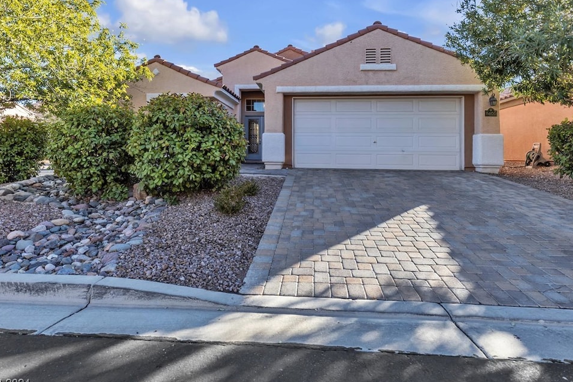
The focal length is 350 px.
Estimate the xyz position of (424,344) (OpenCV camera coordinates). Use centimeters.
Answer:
(109, 121, 281)

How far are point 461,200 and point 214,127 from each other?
5269 mm

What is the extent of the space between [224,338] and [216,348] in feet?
0.46

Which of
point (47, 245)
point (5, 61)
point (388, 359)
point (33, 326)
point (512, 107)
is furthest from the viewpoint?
point (512, 107)

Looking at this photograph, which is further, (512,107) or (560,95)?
(512,107)

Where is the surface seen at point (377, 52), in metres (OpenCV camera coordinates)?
(2.93, -4.45, 11.43)

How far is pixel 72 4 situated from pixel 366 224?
37.6 feet

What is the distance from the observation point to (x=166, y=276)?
390cm

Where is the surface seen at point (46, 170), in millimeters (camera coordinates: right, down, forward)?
(-6957, -582, 10176)

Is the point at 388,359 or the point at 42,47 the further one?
the point at 42,47

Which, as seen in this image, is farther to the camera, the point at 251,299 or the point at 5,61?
the point at 5,61

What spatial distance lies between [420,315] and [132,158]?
5941 millimetres

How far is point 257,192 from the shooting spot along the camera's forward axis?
288 inches

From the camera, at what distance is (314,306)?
337 centimetres

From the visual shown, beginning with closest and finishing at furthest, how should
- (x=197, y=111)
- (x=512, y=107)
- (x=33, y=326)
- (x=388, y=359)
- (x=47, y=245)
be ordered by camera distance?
(x=388, y=359), (x=33, y=326), (x=47, y=245), (x=197, y=111), (x=512, y=107)

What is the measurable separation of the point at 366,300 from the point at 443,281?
3.22ft

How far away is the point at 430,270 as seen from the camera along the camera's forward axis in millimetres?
4099

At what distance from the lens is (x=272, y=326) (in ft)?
10.1

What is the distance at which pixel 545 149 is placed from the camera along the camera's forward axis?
13719 millimetres

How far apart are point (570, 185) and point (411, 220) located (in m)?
5.56

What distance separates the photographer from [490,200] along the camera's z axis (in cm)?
741

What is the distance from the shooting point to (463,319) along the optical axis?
3.18 m

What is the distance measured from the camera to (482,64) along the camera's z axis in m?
8.87
